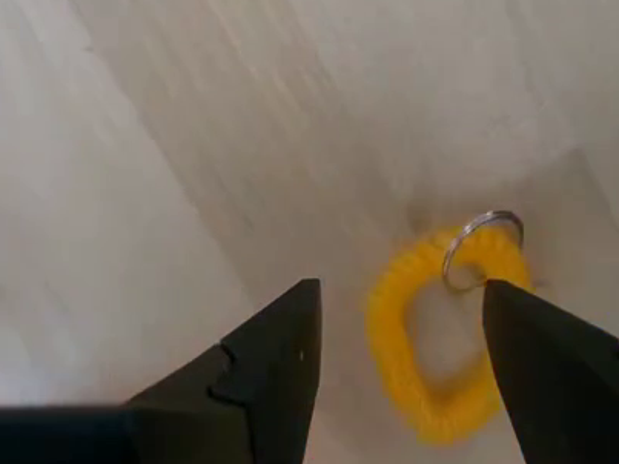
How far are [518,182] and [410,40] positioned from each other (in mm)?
45

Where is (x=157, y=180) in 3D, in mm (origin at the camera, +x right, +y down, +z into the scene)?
(-39, -13, 133)

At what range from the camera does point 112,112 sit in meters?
0.13

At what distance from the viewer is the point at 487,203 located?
0.408ft

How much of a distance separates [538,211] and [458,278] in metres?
0.03

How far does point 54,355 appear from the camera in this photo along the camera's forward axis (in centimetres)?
14.7

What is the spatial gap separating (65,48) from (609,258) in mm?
149

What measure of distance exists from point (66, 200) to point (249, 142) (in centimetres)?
5.1

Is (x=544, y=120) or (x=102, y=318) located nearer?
(x=544, y=120)

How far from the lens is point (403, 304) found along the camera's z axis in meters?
0.13

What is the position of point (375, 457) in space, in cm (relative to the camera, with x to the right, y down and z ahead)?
(1.9, 6.4, 14.3)

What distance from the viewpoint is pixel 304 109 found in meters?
0.12

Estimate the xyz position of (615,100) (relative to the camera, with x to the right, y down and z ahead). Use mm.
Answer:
(76, -33, 115)

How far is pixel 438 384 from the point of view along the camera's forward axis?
0.14m

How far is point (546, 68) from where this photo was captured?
0.12 m

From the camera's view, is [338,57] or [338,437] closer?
[338,57]

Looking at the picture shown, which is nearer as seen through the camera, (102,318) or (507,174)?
(507,174)

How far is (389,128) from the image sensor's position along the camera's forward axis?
0.12 meters

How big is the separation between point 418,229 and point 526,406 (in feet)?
0.18

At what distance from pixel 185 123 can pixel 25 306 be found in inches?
2.69

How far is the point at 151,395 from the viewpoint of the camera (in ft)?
0.21
